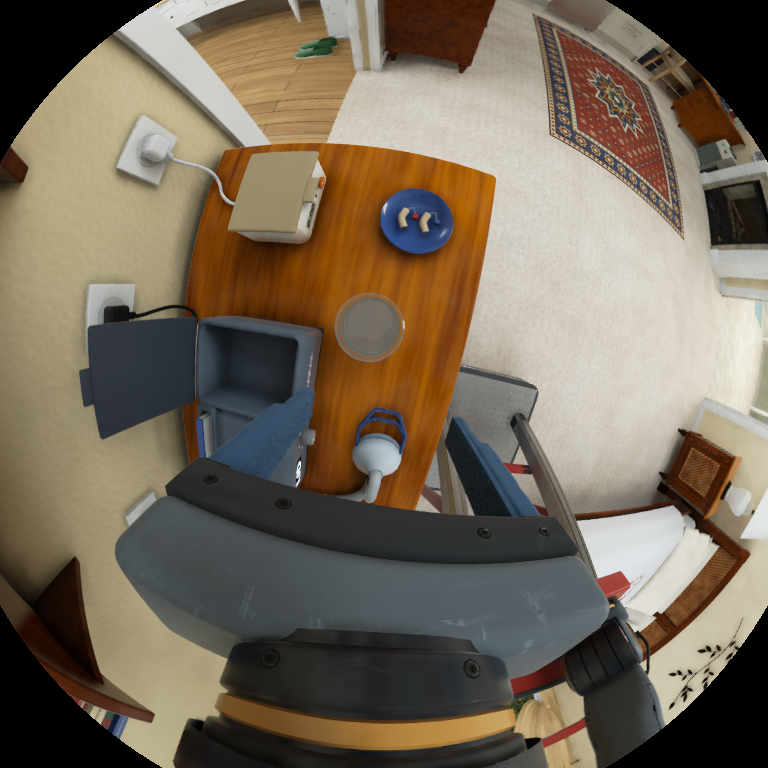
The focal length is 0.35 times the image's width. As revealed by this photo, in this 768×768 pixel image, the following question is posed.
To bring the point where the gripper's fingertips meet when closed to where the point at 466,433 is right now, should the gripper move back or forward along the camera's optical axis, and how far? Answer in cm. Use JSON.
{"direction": "back", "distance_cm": 3.2}

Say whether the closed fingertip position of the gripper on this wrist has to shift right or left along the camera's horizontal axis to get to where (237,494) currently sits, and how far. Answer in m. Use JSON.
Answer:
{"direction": "left", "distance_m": 0.039}

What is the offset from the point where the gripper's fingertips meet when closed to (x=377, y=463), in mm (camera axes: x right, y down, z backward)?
(-7, 86, -157)

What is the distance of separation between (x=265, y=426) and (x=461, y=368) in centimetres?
98.8

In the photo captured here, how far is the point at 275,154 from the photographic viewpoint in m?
0.235

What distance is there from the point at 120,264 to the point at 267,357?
10.39 inches

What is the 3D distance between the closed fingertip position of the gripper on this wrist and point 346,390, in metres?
0.188

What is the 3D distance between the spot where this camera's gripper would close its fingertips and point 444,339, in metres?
0.202

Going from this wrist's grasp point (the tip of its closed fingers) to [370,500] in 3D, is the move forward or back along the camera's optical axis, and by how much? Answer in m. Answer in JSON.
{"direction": "forward", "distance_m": 0.142}

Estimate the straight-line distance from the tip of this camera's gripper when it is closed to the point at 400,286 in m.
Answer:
0.214

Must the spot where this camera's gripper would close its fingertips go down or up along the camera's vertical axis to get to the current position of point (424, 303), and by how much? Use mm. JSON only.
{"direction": "up", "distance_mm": 136}

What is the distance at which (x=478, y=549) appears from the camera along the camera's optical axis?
0.060 m

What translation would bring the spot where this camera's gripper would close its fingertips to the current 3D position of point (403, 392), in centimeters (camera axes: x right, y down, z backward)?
(3.0, -1.3, -18.0)

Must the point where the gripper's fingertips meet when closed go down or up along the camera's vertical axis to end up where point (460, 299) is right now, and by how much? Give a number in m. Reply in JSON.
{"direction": "up", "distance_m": 0.144}

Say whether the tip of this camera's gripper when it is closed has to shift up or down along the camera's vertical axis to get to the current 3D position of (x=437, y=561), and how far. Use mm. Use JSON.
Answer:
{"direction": "down", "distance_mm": 19}

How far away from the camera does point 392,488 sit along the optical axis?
43.1cm

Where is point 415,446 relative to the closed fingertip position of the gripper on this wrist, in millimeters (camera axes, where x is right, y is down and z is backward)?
(51, 72, -202)

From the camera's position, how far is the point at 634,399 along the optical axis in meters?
1.262

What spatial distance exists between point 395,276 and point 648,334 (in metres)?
1.946

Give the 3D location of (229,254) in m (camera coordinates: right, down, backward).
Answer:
(-0.240, -0.201, -0.333)
